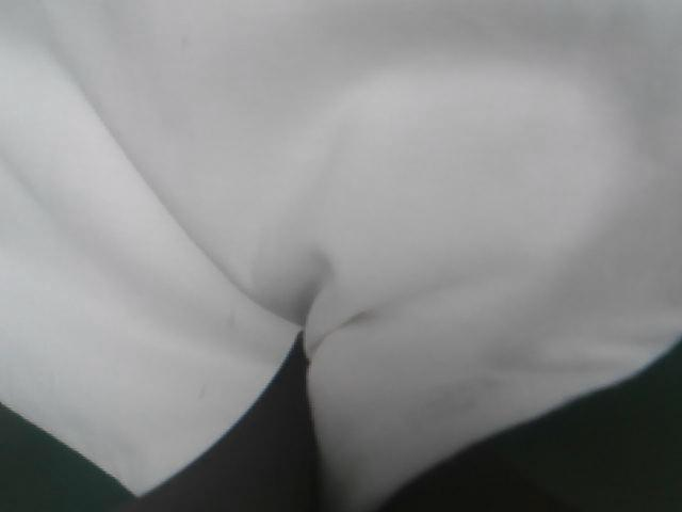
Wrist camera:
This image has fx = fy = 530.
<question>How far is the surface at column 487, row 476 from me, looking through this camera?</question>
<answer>The surface at column 487, row 476 lies at roughly 0.068 m from the camera.</answer>
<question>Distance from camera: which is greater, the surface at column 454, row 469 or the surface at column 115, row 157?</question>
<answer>Seen from the camera, of the surface at column 454, row 469 and the surface at column 115, row 157 the further one is the surface at column 115, row 157.</answer>
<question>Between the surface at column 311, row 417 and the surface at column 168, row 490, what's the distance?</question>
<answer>Going straight from the surface at column 311, row 417 to the surface at column 168, row 490 covers 0.026 m.</answer>
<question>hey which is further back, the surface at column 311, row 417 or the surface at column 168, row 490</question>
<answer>In terms of distance to the camera, between the surface at column 311, row 417 and the surface at column 168, row 490 the larger belongs to the surface at column 311, row 417.</answer>
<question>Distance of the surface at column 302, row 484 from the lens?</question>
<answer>Along the camera's viewing axis, the surface at column 302, row 484 is 0.064 m out.</answer>
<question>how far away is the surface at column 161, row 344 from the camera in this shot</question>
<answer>From the viewpoint of this photo, the surface at column 161, row 344 is 0.160 m away.</answer>
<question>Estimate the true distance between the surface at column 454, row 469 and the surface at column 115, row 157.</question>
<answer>The real-world distance between the surface at column 454, row 469 and the surface at column 115, row 157 is approximately 0.127 m.</answer>
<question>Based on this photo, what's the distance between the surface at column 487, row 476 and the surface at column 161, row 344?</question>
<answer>As the crow flies, the surface at column 487, row 476 to the surface at column 161, row 344 is 0.118 m.</answer>
